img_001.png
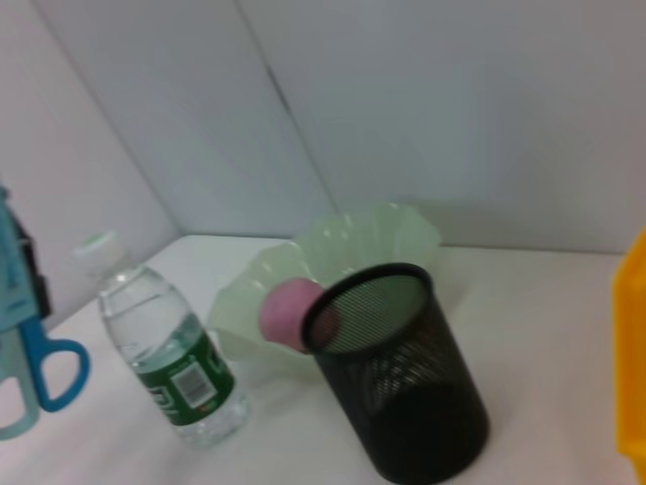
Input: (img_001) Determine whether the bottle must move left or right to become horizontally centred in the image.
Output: right
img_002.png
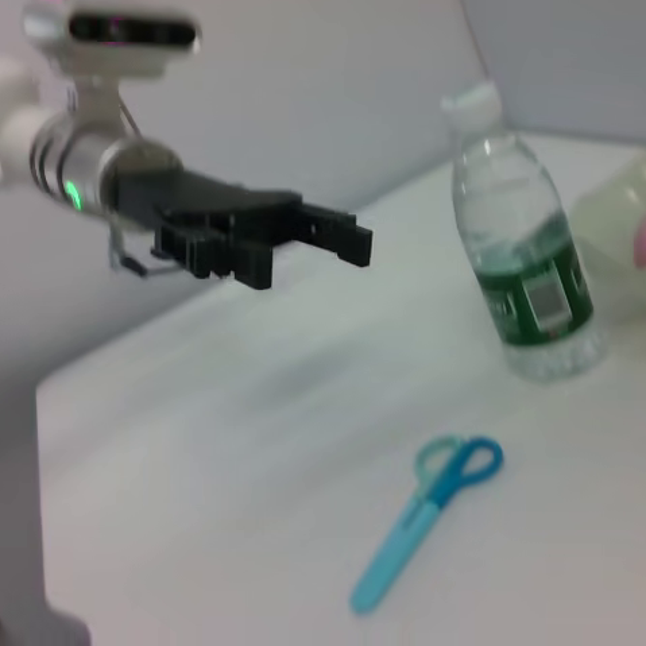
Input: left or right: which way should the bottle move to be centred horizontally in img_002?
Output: left
